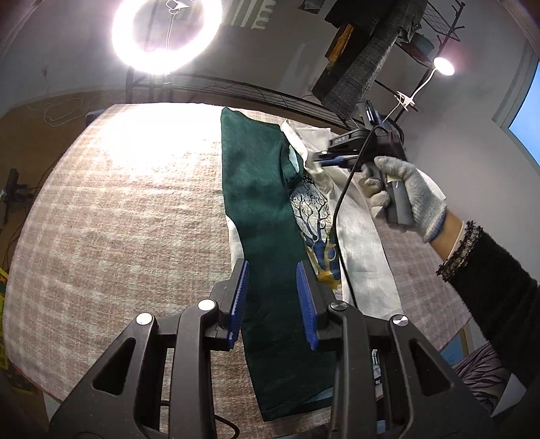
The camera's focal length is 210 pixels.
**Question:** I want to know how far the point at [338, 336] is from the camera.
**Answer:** That's 6.6 centimetres.

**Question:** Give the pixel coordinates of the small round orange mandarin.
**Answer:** I can't spot any small round orange mandarin.

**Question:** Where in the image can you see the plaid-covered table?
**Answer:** [128, 220]

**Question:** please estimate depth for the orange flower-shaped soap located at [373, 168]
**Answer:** I don't see an orange flower-shaped soap.

